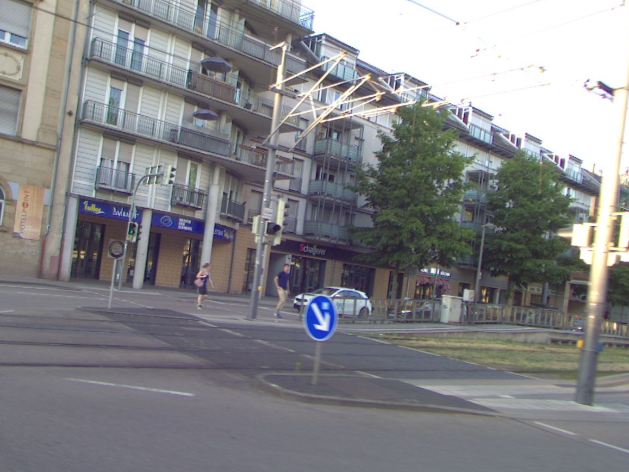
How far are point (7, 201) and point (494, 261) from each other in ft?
129

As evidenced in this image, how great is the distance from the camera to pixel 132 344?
897 cm

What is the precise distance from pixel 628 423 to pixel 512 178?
41451mm

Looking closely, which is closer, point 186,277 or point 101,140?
point 101,140

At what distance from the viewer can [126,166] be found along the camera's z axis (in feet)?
83.2

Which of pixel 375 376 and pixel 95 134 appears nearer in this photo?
pixel 375 376

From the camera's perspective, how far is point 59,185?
22.8 metres

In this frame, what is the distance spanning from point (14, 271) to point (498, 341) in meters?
20.3

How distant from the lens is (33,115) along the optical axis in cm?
2202

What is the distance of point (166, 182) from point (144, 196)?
406 cm

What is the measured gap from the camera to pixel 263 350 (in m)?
10.7

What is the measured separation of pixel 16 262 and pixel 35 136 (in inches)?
209

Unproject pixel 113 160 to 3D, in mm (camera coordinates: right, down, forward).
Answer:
(-9526, -3462, 24647)

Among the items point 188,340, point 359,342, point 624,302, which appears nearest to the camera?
point 188,340

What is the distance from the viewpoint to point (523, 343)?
24.0 meters

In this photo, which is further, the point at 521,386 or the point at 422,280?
the point at 422,280

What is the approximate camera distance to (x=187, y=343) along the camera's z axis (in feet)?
33.2

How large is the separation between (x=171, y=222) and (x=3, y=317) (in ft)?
57.1

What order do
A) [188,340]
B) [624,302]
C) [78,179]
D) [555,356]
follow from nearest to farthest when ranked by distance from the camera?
[188,340] → [555,356] → [78,179] → [624,302]

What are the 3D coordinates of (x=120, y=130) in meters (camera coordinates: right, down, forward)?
(-9.22, -4.88, 24.86)

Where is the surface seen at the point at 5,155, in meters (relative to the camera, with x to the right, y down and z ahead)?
(-12.96, -3.29, 21.21)

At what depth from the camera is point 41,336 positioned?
836 cm

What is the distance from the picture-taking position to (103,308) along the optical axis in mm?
14850
